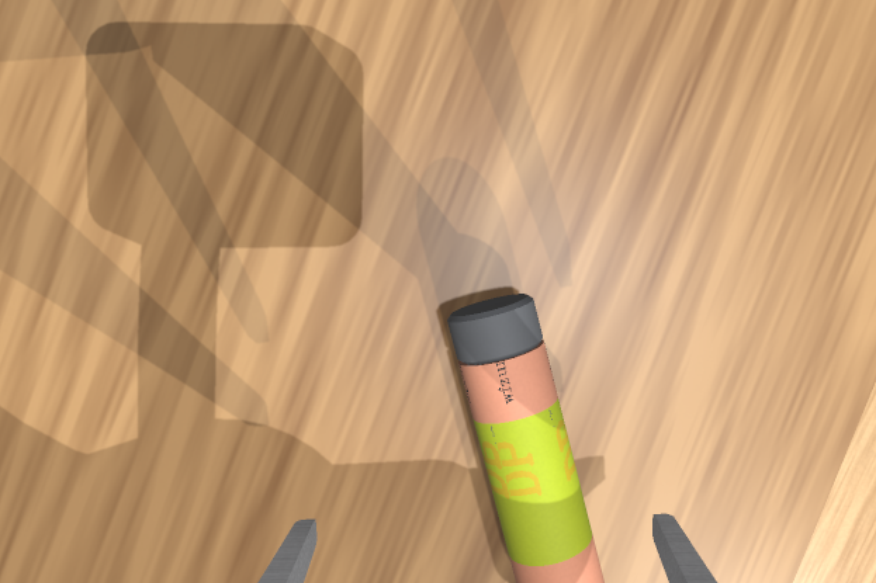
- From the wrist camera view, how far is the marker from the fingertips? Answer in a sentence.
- Measured from the fingertips, the marker is 1.7 centimeters away.
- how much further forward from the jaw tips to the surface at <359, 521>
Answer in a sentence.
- In the gripper's forward direction, the gap from the tips to the surface at <359, 521> measures 2.1 centimeters.
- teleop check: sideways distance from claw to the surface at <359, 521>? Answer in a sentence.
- Centering the tool tip on the surface at <359, 521> calls for a sideways translation of 2.8 centimeters to the left.
